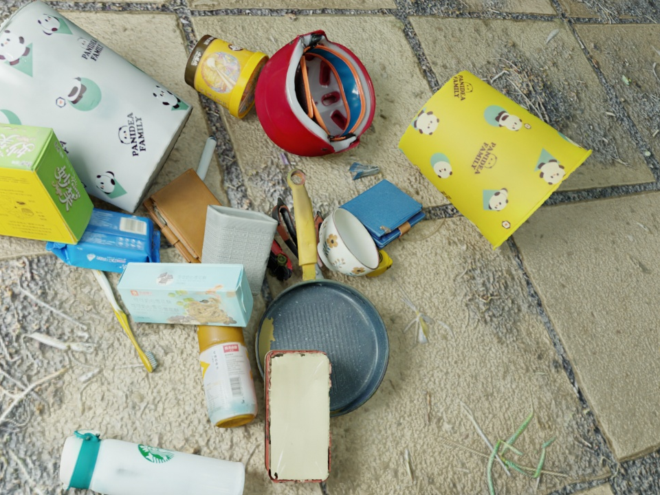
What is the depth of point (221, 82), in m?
1.04
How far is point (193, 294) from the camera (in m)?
0.84
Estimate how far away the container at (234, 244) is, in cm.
92.4
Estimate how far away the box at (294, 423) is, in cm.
83.7
